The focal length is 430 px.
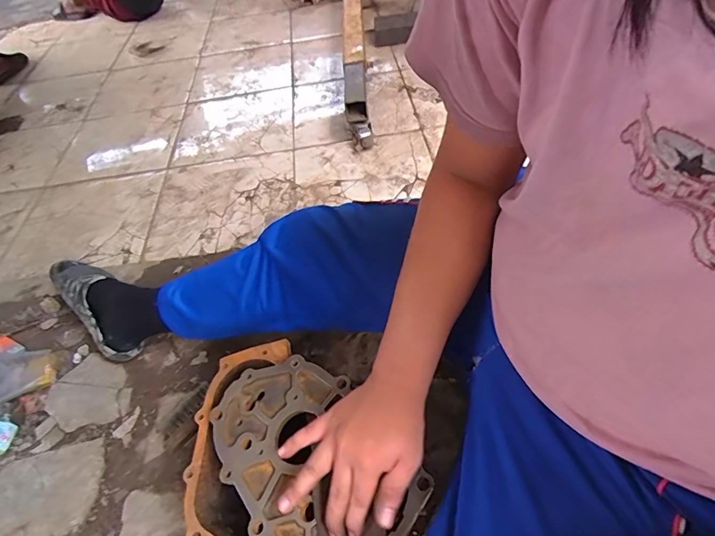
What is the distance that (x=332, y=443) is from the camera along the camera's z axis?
45.2cm

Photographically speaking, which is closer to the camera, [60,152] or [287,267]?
[287,267]

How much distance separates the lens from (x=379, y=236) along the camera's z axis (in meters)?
0.661

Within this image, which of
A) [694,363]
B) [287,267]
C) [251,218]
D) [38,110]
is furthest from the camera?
[38,110]

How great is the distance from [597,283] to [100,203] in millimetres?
1349

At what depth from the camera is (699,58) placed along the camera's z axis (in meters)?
0.161

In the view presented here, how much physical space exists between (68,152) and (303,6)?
1.370 metres

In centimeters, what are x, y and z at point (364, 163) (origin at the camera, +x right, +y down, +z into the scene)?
(1.9, -31.0, 128.1)

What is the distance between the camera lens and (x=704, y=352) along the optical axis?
0.713 ft

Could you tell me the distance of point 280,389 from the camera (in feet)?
1.842

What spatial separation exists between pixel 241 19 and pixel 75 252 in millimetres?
1612

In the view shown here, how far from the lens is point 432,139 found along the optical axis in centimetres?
132.4

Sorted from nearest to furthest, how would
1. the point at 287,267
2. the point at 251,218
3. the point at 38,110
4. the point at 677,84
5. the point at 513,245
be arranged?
the point at 677,84 < the point at 513,245 < the point at 287,267 < the point at 251,218 < the point at 38,110

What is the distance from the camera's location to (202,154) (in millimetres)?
1383

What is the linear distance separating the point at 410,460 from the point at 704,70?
0.382 m

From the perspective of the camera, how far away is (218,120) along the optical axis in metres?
1.530

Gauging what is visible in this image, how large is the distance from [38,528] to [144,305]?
1.339ft

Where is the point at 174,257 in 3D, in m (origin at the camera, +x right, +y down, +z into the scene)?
(-0.470, -0.028, 1.095)

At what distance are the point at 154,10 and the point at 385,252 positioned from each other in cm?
231.8

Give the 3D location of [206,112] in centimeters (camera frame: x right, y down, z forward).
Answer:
(-56.0, -57.7, 158.5)

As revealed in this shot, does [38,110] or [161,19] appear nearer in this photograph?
[38,110]

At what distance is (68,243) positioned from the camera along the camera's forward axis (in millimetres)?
1132

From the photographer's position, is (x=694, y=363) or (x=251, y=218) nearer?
(x=694, y=363)
